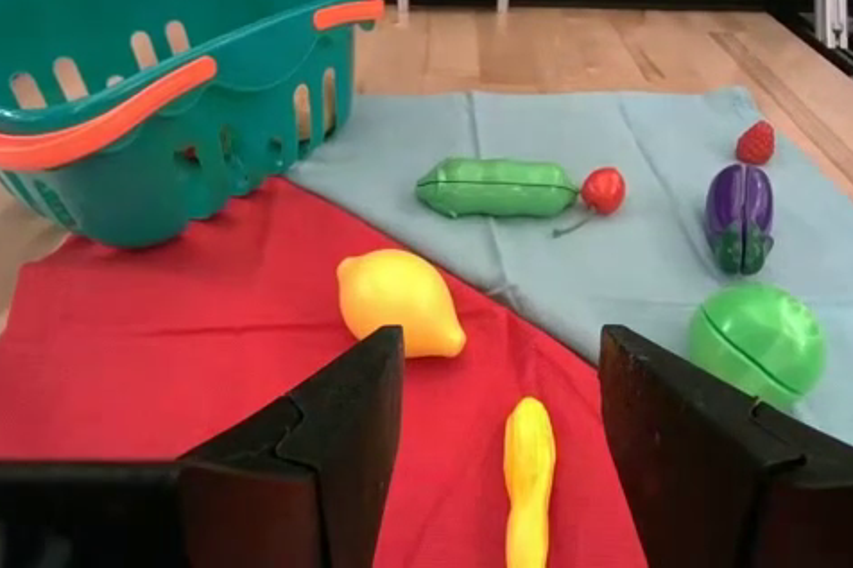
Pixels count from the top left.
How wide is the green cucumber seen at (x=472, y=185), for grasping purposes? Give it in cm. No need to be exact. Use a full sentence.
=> Width-wise, the green cucumber seen at (x=472, y=185) comes in at 3 cm.
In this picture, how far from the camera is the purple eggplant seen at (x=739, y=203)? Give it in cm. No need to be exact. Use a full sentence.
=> The purple eggplant seen at (x=739, y=203) sits 30 cm from the camera.
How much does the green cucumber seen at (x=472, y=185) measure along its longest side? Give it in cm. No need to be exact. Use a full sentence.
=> The longest visible dimension of the green cucumber seen at (x=472, y=185) is 9 cm.
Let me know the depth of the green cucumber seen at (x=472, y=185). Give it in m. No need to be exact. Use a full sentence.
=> The green cucumber seen at (x=472, y=185) lies at roughly 0.31 m from the camera.
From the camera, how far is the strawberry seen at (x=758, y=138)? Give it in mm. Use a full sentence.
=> The distance between the lens and the strawberry seen at (x=758, y=138) is 368 mm.
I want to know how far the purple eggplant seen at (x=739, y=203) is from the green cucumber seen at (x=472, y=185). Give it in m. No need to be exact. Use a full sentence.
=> Measured point to point, the purple eggplant seen at (x=739, y=203) and the green cucumber seen at (x=472, y=185) are 0.14 m apart.
